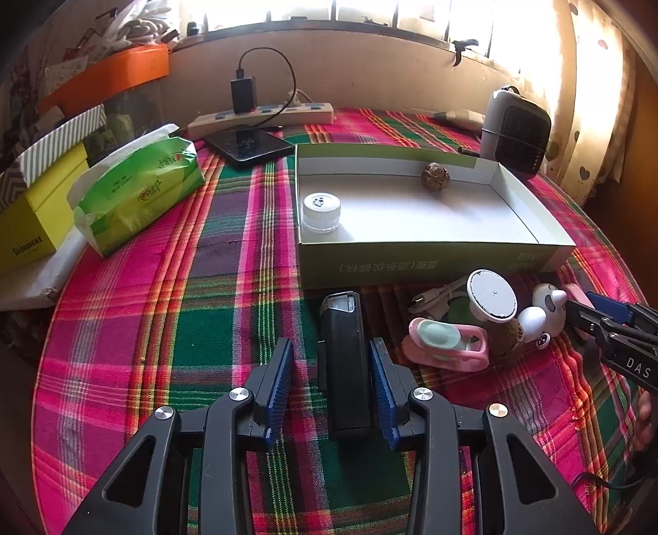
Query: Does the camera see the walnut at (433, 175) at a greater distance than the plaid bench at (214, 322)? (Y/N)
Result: Y
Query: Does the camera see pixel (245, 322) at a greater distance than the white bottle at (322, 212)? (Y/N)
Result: N
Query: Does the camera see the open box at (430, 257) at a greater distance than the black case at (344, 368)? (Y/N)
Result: Y
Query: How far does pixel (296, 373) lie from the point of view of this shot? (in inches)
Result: Roughly 4.7 in
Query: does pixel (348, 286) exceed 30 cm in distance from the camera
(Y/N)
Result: N
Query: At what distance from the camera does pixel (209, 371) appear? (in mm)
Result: Roughly 115 mm
